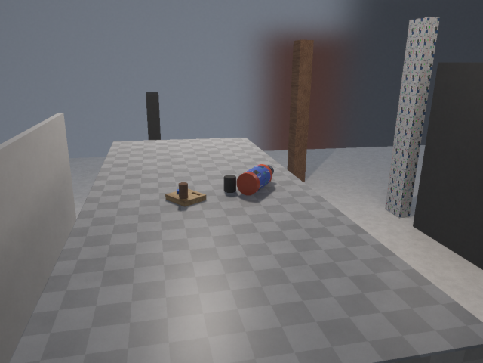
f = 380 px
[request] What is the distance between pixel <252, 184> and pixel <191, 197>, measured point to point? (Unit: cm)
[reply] 14.7 cm
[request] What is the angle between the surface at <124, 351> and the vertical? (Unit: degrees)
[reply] 90°
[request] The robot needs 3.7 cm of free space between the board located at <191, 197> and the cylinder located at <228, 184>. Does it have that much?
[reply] yes
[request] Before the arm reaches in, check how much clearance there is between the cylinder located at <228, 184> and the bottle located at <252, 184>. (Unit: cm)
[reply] 0.7 cm
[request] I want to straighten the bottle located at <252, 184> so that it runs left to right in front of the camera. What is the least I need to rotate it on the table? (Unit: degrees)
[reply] 65°
